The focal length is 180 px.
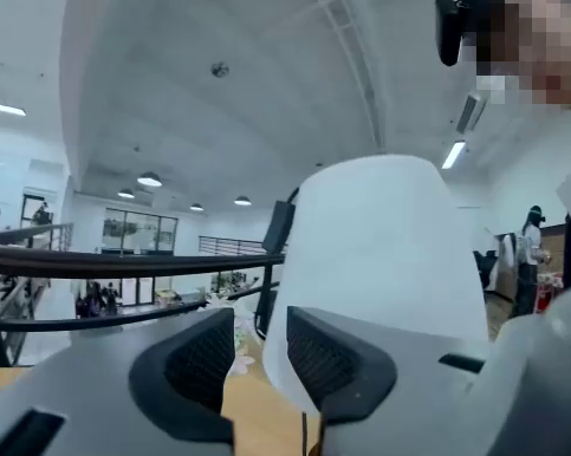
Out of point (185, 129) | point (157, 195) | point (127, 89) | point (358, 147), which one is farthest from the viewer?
point (157, 195)

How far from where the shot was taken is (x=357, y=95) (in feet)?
8.869

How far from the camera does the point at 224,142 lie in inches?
166.60

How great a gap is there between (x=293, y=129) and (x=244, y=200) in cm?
297.8

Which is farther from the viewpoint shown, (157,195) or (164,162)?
(157,195)

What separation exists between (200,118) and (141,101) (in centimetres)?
131.1

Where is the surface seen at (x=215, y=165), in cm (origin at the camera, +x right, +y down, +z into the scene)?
(-229.0, -208.1, 546.0)

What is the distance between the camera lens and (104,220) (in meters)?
4.808

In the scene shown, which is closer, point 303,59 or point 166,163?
point 303,59

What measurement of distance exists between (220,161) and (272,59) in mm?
3688

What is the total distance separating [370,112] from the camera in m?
2.832

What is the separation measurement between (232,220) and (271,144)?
347.9 cm

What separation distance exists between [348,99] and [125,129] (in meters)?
5.001

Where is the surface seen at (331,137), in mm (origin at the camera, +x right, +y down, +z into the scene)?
(1185, -2225, 4148)

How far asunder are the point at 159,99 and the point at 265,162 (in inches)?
137.57

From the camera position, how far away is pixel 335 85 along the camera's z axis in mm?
2534

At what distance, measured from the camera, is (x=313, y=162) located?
5.517 m

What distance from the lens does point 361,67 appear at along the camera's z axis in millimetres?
1934

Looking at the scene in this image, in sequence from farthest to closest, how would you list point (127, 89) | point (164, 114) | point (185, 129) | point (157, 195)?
point (157, 195) > point (185, 129) > point (164, 114) > point (127, 89)

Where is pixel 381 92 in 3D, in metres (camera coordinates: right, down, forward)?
(1.598, -2.124, 2.321)

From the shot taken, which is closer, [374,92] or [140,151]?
[374,92]

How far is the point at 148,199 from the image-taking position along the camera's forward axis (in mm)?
5635

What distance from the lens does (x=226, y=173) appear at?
599.1 cm
